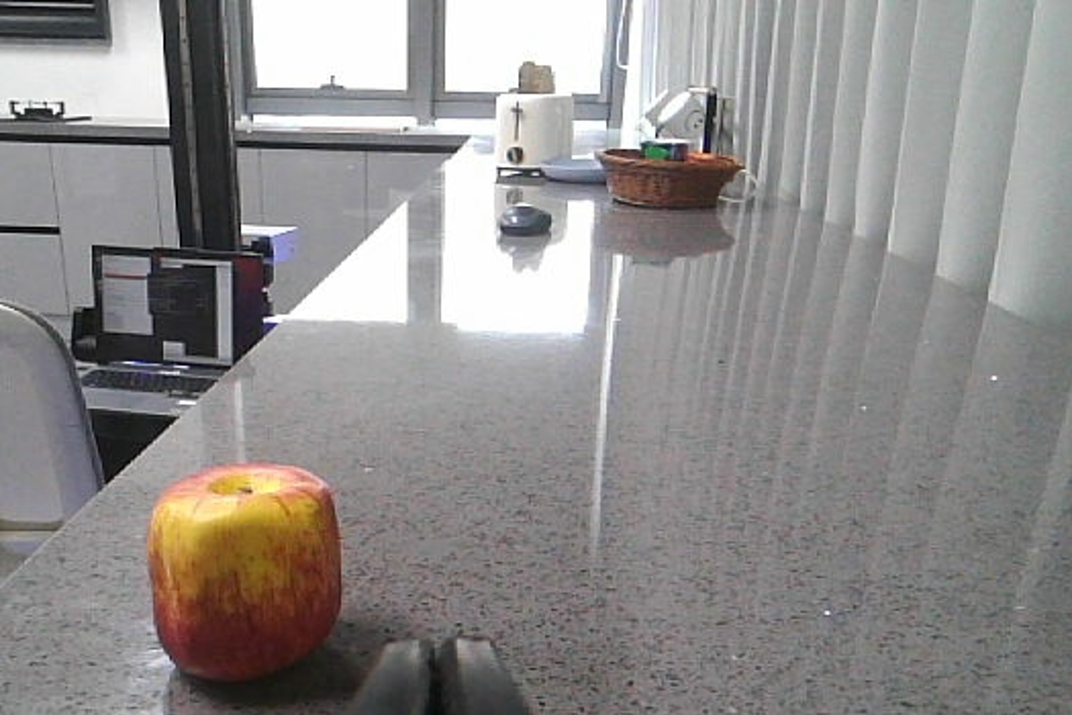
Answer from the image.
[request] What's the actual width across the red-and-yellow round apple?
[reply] 6 cm
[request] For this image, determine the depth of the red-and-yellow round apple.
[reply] 32 cm
